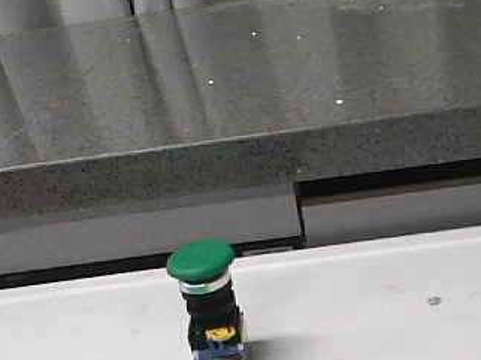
**Question:** Is the green cap small enough across to fit a 1 cm opening? Reply YES or NO.
**Answer:** NO

